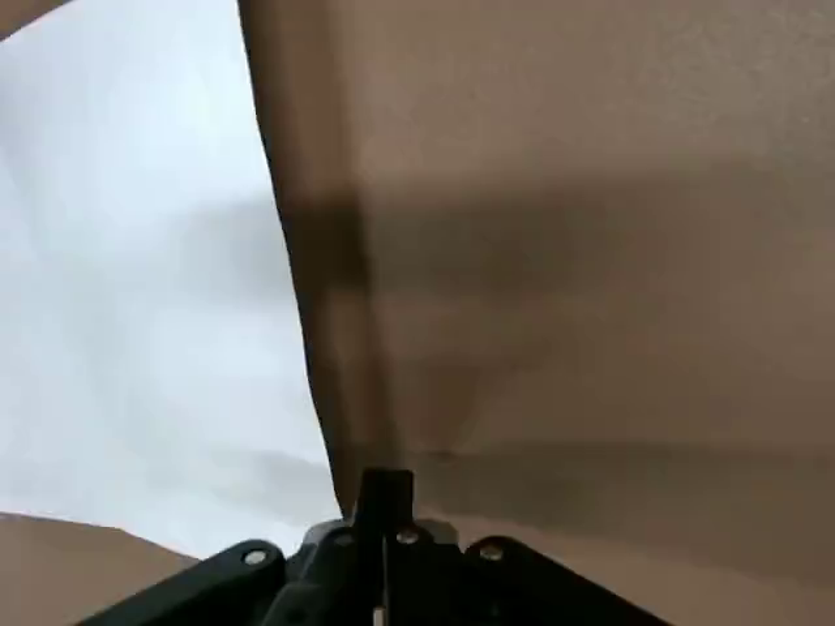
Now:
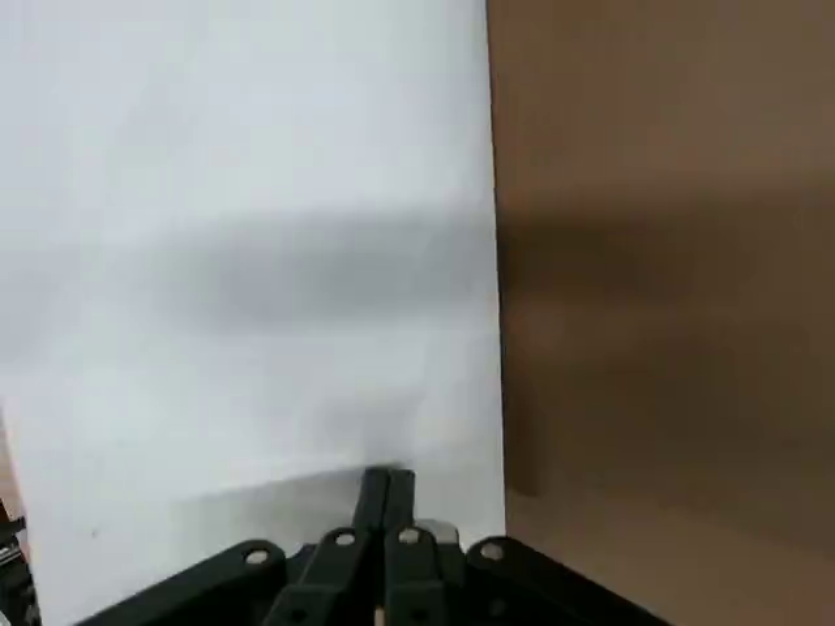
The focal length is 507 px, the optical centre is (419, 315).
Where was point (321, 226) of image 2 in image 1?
out of view
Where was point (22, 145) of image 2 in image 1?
out of view
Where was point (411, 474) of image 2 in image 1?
on the gripper
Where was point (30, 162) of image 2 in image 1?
out of view
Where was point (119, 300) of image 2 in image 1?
out of view
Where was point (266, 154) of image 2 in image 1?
out of view
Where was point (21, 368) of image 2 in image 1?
out of view
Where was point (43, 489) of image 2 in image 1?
out of view
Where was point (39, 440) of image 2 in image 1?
out of view
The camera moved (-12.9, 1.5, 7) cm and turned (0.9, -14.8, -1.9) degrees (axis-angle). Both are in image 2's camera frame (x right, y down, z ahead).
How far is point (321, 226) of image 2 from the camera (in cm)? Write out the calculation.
In image 1: out of view, so can't triangulate
Depth ≈ 15.4 cm
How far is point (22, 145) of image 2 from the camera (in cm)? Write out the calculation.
In image 1: out of view, so can't triangulate
Depth ≈ 13.3 cm
